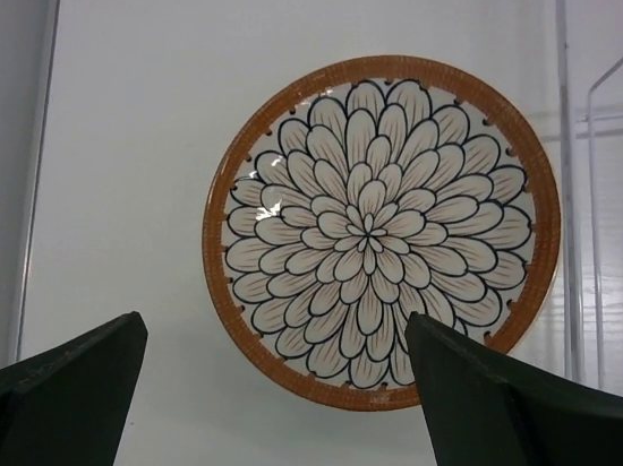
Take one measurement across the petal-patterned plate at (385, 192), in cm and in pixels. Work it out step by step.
Physical size ≈ 20.5 cm
Edge pixels: (221, 320), (536, 139)
Size in the image = √((536 − 221)² + (320 − 139)²) = 363 px
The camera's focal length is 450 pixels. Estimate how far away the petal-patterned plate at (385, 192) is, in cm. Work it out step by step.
Depth = focal length × physical size ÷ size in the image = 450 × 20.5 ÷ 363 = 25.4 cm
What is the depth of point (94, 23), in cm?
39.8
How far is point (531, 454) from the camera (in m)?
0.07
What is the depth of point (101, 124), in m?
0.38
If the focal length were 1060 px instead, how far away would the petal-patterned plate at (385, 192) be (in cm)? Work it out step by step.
Depth = focal length × physical size ÷ size in the image = 1060 × 20.5 ÷ 363 = 59.9 cm
